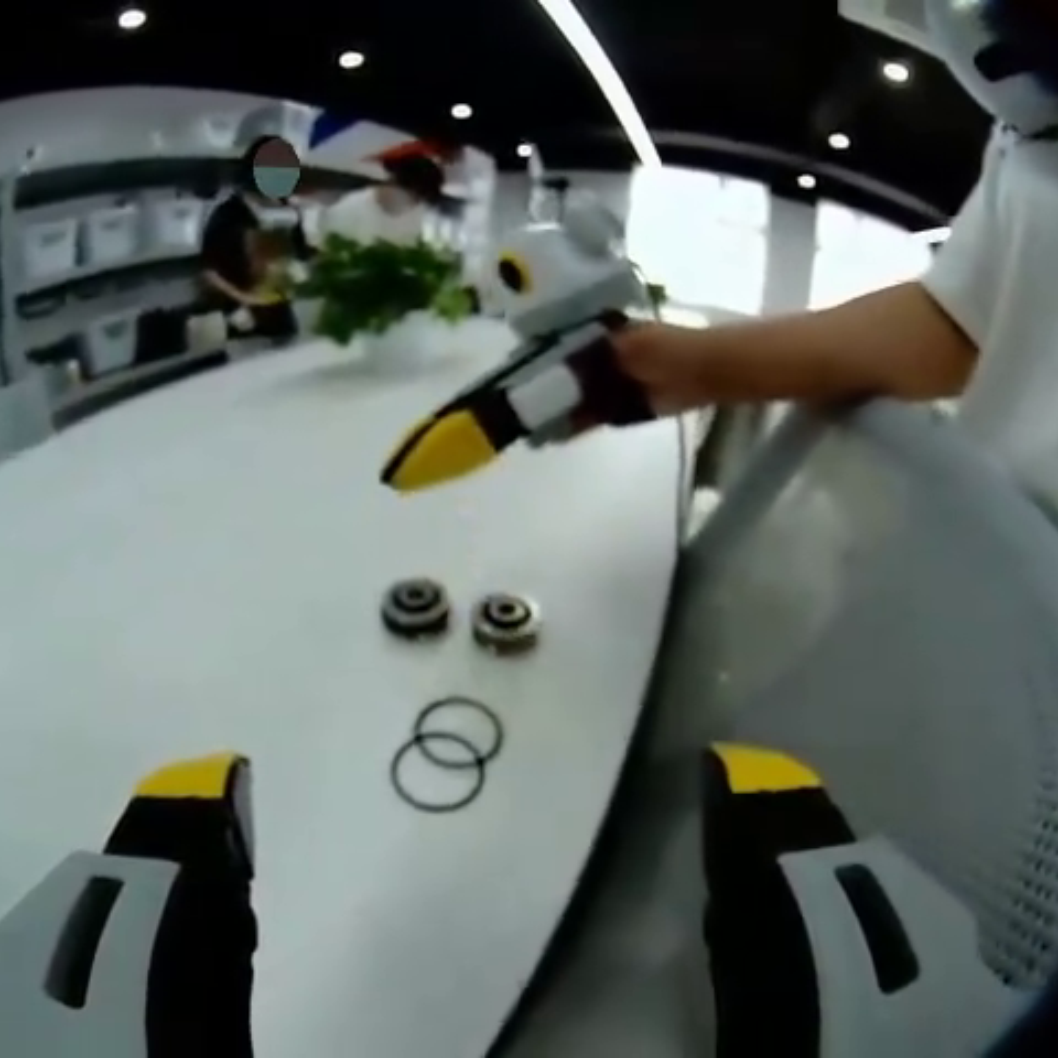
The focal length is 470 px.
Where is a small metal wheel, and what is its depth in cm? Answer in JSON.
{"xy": [413, 605], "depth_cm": 27.7}
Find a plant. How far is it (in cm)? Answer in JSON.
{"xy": [369, 285], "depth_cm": 76.5}
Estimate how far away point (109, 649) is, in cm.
25.3
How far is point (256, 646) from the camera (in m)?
0.27
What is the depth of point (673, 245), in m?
3.88
